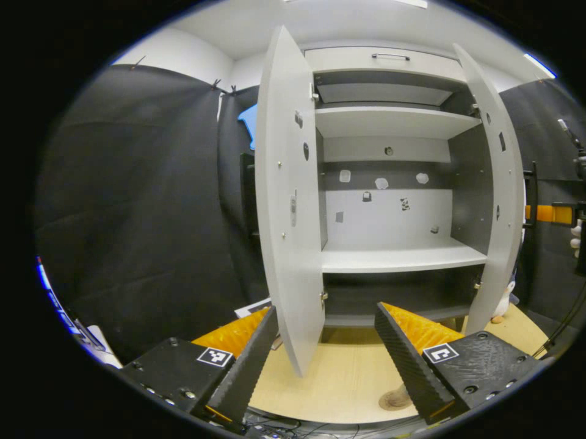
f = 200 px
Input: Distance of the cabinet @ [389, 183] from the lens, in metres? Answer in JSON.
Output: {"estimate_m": 0.607}
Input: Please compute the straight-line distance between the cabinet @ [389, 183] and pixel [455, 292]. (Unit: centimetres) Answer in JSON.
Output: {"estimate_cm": 50.8}
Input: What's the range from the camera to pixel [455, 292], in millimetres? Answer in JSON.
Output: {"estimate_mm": 444}
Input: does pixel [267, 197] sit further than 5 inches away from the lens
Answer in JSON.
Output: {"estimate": true}
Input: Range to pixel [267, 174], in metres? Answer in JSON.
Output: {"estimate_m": 0.193}
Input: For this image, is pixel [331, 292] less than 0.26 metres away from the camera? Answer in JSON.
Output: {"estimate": false}
